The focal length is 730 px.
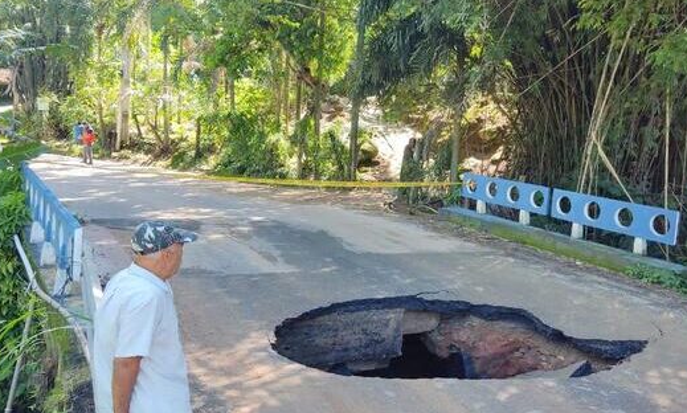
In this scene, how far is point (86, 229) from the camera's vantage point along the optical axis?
32.6 ft

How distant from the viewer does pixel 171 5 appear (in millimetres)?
17351

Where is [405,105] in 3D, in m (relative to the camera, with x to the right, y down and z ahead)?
(1.28, -2.09, 14.97)

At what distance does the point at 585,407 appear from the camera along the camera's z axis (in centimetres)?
454

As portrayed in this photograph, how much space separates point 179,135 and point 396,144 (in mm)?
9334

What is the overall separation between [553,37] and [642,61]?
5.19ft

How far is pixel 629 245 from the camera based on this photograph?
9680mm

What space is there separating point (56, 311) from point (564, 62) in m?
7.55

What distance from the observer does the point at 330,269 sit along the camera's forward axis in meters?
8.06

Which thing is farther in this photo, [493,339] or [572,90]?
[572,90]

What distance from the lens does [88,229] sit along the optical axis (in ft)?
32.7

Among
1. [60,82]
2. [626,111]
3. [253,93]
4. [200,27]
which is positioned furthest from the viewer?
[60,82]

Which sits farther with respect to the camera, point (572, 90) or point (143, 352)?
point (572, 90)

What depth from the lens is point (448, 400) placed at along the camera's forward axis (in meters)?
4.61

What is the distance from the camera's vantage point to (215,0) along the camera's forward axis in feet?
52.3

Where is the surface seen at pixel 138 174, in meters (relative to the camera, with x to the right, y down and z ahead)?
(-5.36, -0.86, 19.37)

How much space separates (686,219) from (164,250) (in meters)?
8.53

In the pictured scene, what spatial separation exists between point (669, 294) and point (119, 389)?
6.16 m

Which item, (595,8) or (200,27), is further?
(200,27)

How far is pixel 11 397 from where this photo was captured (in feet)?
16.6

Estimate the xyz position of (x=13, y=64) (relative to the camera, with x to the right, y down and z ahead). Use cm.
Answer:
(-1613, -699, 3635)

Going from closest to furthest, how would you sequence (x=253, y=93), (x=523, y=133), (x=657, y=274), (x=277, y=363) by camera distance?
1. (x=277, y=363)
2. (x=657, y=274)
3. (x=523, y=133)
4. (x=253, y=93)

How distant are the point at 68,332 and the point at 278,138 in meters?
14.6
